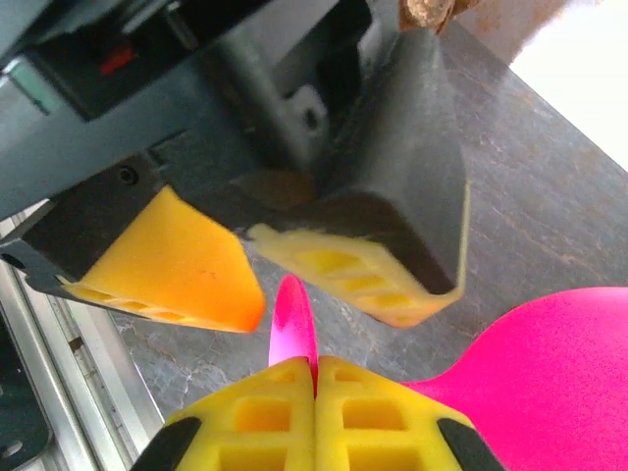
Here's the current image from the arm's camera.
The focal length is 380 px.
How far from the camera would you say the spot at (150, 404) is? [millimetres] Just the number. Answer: 233
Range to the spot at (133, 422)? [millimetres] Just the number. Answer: 226
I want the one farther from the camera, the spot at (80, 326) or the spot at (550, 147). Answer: spot at (550, 147)
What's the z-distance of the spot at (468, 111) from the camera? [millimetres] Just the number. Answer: 537
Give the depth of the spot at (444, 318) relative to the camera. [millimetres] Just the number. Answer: 332
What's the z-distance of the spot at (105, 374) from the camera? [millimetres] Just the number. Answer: 236
